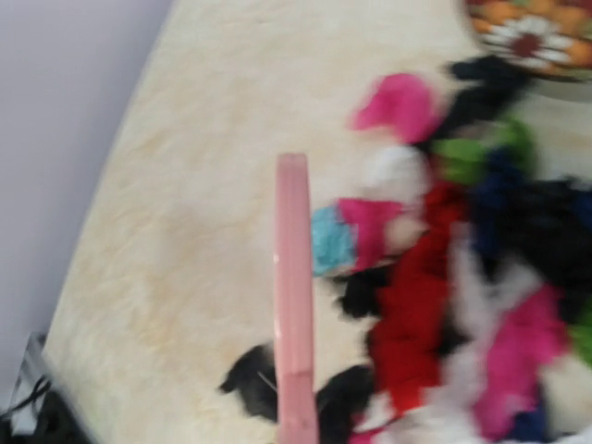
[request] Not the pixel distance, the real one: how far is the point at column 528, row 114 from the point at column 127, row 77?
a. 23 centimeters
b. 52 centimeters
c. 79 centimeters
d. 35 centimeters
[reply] b. 52 centimeters
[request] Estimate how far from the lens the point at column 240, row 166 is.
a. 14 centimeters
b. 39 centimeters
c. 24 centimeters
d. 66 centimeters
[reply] b. 39 centimeters
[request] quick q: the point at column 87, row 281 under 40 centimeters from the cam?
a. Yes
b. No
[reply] b. No
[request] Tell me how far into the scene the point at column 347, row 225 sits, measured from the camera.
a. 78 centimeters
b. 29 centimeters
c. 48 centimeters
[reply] b. 29 centimeters
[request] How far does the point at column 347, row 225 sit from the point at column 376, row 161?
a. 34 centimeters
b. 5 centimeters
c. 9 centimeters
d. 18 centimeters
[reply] b. 5 centimeters
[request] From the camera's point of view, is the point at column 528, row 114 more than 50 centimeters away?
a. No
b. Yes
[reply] a. No
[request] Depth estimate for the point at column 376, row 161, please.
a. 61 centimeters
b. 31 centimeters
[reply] b. 31 centimeters
